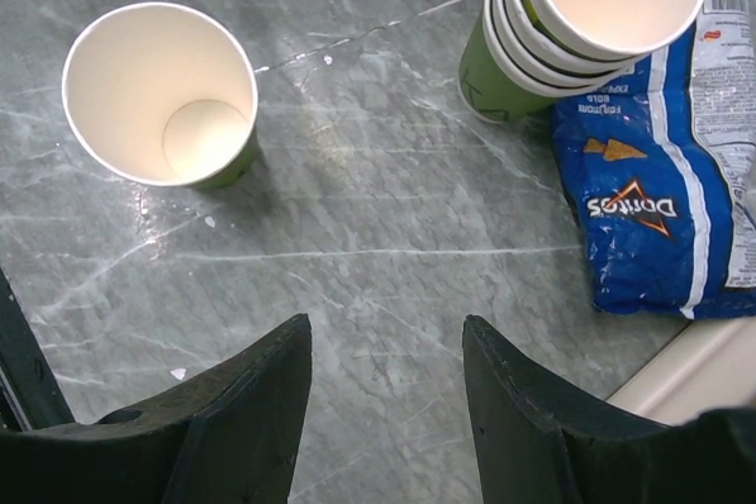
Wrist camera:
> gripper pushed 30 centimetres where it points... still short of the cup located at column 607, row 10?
no
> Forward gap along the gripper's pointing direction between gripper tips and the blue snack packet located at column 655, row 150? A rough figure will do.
roughly 21 centimetres
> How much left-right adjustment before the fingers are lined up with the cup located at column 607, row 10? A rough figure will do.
right: 9 centimetres
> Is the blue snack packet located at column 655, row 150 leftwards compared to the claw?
no
